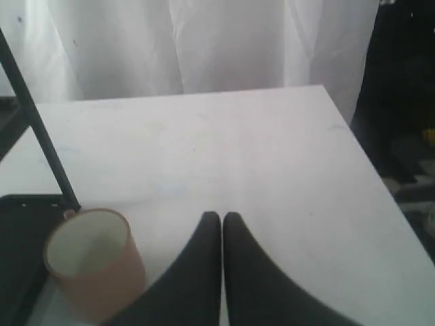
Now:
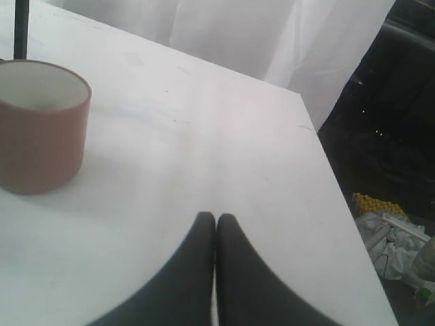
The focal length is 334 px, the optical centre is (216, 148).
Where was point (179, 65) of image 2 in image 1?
[198, 110]
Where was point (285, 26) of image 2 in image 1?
[284, 25]
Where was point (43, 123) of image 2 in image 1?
[102, 280]
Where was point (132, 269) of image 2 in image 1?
out of view
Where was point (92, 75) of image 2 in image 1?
[127, 162]
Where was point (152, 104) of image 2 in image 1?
[185, 170]
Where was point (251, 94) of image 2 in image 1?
[272, 112]
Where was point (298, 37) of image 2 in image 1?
[300, 30]
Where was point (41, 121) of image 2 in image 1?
[100, 280]
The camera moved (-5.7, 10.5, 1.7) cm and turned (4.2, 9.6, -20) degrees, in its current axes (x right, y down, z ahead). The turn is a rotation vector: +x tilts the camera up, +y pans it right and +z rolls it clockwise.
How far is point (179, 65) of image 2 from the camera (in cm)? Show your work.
In image 1: (198, 110)
Lens distortion: small
With the camera's turn undone = (198, 110) rotated by (-4.2, -9.6, 20) degrees = (152, 120)
Shift in y = 120 − 65 = 55 px
Pixels from centre = 120 − 148 = -28 px
Depth = (focal length × move down − pixels from centre × move ahead) ÷ shift = (334 × 10.5 − (-28) × 1.7) ÷ 55 = (3507 − (-47.6)) ÷ 55 = 3554.6 ÷ 55 = 64.6 cm
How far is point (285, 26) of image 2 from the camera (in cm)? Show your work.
In image 1: (284, 25)
Lens distortion: small
With the camera's turn undone = (284, 25) rotated by (-4.2, -9.6, 20) degrees = (259, 74)
Shift in y = 74 − 26 = 48 px
Pixels from centre = 74 − 148 = -74 px
Depth = (focal length × move down − pixels from centre × move ahead) ÷ shift = (334 × 10.5 − (-74) × 1.7) ÷ 48 = (3507 − (-125.8)) ÷ 48 = 3632.8 ÷ 48 = 75.7 cm
